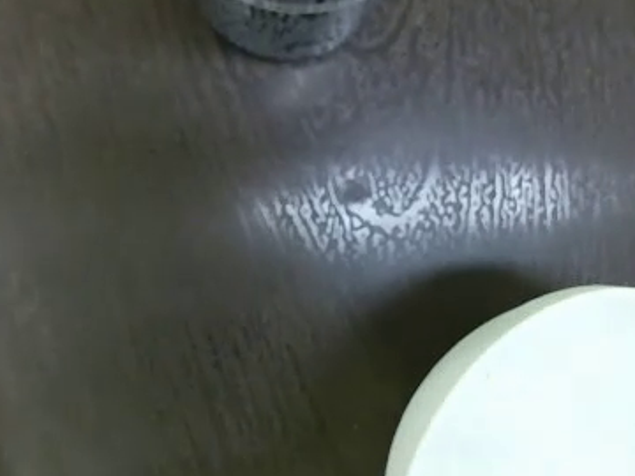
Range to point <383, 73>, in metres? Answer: 0.179 metres.
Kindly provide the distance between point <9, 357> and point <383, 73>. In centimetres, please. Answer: 13.6 centimetres.
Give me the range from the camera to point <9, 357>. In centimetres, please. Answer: 17.1 centimetres.
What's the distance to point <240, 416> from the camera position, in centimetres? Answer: 18.1 centimetres.
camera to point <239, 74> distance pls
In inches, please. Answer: 6.8 inches.
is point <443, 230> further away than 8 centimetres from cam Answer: Yep.
